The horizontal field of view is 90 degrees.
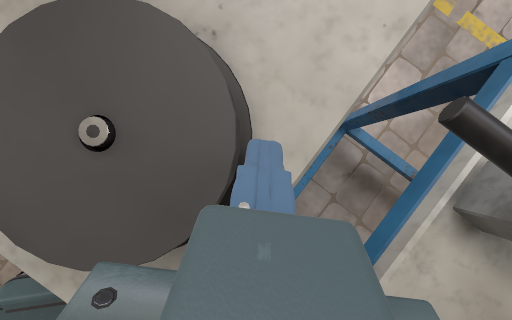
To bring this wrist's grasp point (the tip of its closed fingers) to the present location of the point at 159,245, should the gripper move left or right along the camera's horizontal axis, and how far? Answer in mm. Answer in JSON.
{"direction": "left", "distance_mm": 78}

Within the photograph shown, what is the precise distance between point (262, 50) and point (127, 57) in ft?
0.401

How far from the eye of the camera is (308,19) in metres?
0.251

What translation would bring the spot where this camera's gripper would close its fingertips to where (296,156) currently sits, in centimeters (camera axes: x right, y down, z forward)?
(3.5, 0.2, 8.4)

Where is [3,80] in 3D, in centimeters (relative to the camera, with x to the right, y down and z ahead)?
(-18.9, -5.9, 19.2)

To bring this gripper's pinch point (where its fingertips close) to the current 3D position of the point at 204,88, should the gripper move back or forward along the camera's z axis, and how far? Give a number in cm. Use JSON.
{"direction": "forward", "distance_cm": 2.4}

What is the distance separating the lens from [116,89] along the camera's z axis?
19.2cm

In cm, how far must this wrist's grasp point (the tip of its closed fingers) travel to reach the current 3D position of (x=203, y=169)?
5.3

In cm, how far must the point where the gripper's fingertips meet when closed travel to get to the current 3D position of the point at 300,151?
9.2

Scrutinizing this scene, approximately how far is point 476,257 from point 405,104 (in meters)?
0.370

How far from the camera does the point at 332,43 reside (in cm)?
25.1

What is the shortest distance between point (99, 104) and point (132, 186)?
0.217ft

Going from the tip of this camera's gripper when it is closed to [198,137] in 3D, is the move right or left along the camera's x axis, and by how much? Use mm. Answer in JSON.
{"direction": "left", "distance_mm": 48}

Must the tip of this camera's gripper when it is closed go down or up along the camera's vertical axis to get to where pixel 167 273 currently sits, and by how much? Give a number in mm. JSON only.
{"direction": "down", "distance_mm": 32}

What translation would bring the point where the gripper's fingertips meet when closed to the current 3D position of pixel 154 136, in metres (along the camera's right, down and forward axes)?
(-0.081, -0.012, 0.024)

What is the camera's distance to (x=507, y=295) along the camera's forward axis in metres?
0.255

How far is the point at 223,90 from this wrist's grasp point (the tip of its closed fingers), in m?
0.060

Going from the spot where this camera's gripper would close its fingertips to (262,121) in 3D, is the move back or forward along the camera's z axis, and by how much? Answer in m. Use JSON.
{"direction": "forward", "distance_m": 0.083}

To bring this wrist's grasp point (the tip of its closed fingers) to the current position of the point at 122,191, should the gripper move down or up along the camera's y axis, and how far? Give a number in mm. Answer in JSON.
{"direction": "down", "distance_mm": 29}

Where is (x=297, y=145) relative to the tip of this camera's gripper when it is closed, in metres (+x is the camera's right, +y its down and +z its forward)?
(0.036, -0.009, 0.084)
